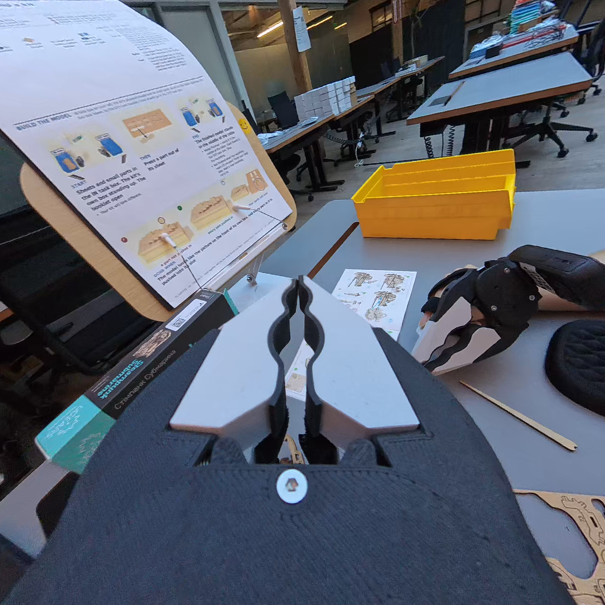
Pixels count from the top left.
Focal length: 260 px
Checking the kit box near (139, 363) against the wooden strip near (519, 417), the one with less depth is the kit box.
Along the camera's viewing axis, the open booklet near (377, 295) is nineteen inches out.
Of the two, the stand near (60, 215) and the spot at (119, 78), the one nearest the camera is the stand near (60, 215).
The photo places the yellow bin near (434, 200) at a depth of twenty inches.
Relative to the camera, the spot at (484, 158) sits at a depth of twenty-three inches.
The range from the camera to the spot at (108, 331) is forty-five inches.
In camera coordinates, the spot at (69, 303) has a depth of forty-one inches.
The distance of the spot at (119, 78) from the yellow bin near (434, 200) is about twenty inches.
